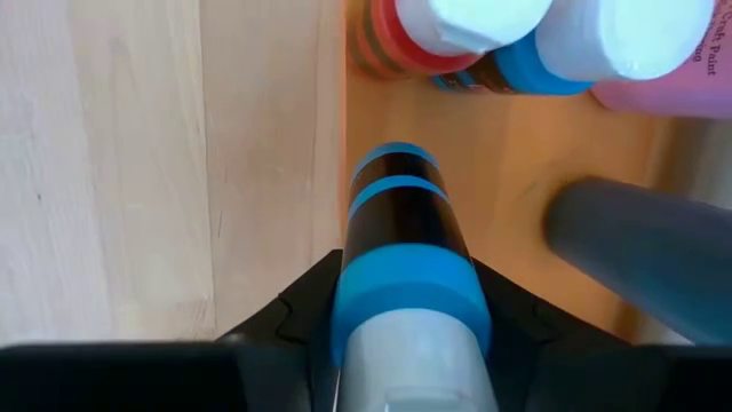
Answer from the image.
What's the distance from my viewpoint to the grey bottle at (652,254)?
approx. 14.0 cm
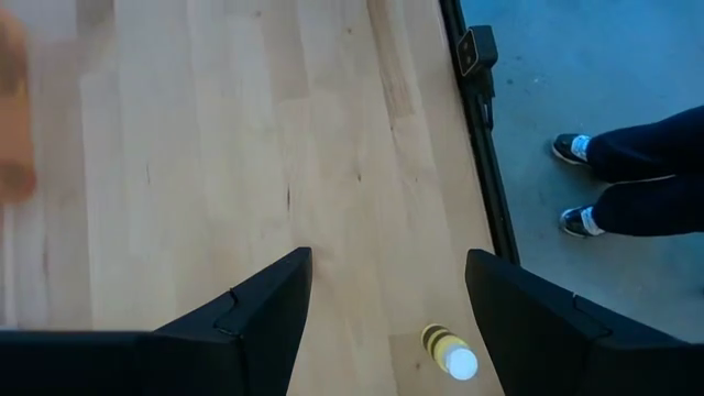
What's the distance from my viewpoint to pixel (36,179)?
approx. 42.3 cm
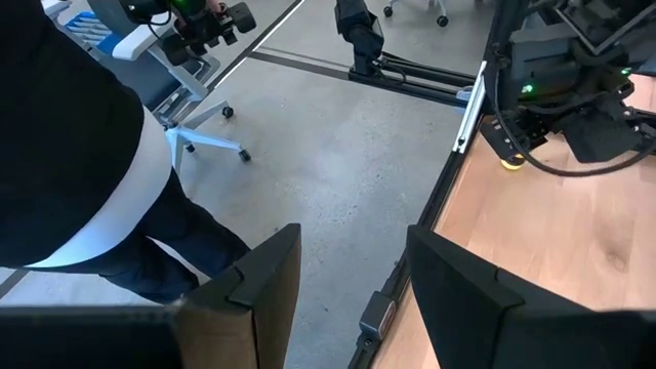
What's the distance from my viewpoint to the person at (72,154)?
approx. 53.3 cm
